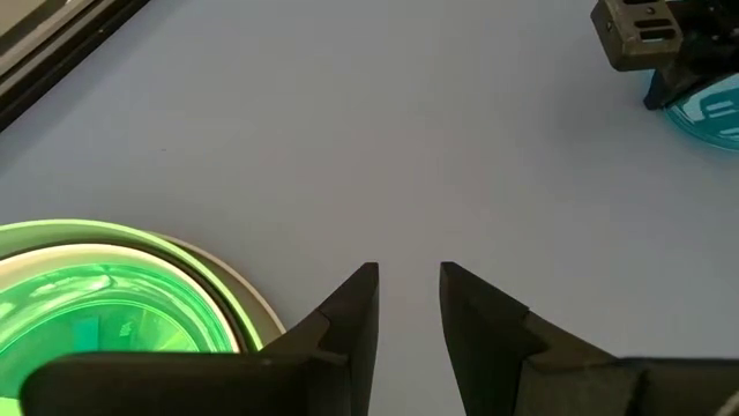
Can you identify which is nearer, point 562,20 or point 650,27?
point 650,27

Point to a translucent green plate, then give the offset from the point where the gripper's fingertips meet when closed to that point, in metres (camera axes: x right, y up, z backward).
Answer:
[99, 306], offset (-0.161, -0.033, -0.095)

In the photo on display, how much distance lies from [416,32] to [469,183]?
15.3 cm

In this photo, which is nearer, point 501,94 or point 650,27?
point 650,27

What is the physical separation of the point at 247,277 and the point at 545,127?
0.841ft

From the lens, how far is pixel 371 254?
254 mm

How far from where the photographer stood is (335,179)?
10.76 inches

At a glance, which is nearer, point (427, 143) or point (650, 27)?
point (650, 27)

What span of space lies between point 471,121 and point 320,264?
0.165 metres

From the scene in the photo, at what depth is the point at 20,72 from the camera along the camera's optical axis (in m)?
0.273

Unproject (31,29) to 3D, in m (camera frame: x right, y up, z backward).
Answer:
(-0.267, 0.142, -0.290)

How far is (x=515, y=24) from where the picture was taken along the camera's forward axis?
0.347 meters

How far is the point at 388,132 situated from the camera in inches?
11.50

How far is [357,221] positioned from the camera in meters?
0.263

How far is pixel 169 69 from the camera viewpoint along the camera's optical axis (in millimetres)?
300

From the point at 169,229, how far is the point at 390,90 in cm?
19.7

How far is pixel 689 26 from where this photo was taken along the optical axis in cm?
22.4

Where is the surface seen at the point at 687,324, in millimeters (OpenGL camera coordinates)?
(214, -76, -251)
